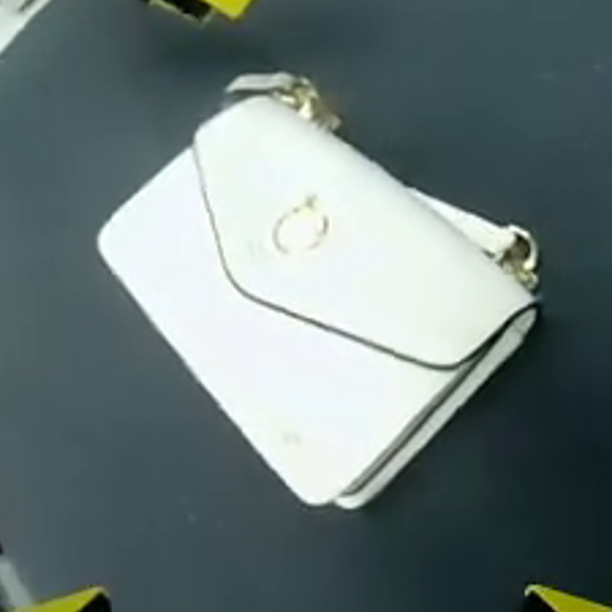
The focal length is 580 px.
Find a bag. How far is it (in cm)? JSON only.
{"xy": [325, 311], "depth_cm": 24.7}
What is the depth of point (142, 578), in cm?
32.5
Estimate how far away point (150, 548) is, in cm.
32.6
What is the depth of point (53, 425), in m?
0.375
